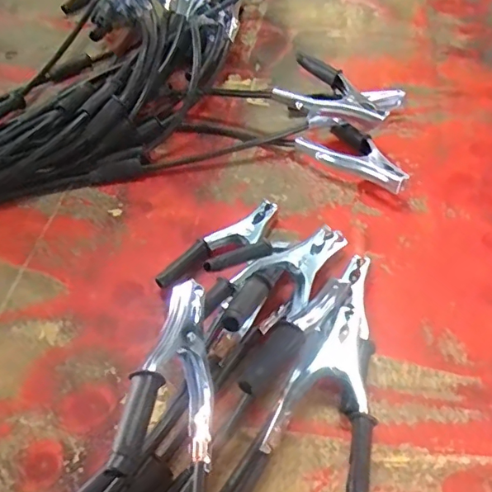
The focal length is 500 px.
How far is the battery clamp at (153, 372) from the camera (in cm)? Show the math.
Edge pixels: (200, 284), (193, 460)
True size ≈ 12.6 cm
Size in the image = sqrt((200 - 193)^2 + (460 - 284)^2) = 176 px
Depth = focal length * true size / size in the image = 500 * 12.6 / 176 = 35.8 cm
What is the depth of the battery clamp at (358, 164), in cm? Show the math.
Edge pixels: (294, 139), (402, 186)
True size ≈ 13.7 cm
Size in the image = sqrt((402 - 294)^2 + (186 - 139)^2) = 118 px
Depth = focal length * true size / size in the image = 500 * 13.7 / 118 = 58.1 cm
